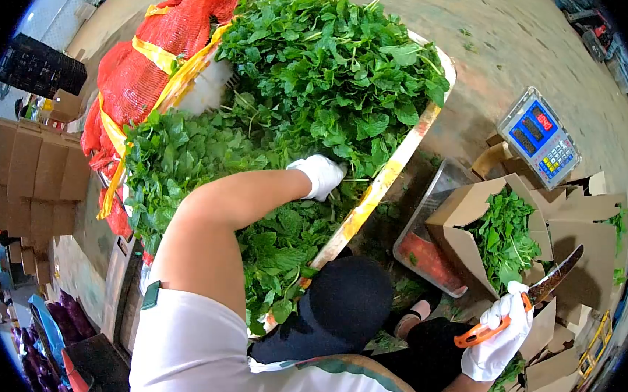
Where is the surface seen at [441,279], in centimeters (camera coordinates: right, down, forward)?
(36.1, 23.5, 53.3)

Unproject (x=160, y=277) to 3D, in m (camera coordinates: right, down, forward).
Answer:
(-0.118, 0.062, 0.137)

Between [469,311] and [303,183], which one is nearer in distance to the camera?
[303,183]

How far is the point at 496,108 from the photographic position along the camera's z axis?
0.602 meters

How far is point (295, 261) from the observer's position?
311 mm

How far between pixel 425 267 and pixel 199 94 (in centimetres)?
72.4

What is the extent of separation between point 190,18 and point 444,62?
1.853 ft

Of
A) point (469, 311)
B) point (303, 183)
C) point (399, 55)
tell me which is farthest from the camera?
point (469, 311)

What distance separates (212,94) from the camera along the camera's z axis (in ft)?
1.572

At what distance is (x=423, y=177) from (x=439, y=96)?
411mm

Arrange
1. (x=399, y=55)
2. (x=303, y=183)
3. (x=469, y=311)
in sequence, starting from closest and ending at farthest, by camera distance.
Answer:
(x=399, y=55), (x=303, y=183), (x=469, y=311)

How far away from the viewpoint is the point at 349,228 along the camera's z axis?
1.070 feet

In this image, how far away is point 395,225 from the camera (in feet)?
2.144

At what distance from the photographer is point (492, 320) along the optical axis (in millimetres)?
178

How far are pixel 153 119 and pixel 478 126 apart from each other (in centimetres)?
94.2

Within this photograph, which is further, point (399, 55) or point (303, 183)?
point (303, 183)

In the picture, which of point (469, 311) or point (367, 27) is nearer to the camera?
point (367, 27)

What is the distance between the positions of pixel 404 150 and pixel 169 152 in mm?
394

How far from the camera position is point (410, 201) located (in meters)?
0.661

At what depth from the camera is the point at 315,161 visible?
0.430 meters

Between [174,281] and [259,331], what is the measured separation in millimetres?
167

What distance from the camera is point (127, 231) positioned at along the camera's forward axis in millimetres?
460

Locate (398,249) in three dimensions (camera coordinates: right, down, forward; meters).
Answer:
(0.224, 0.141, 0.560)
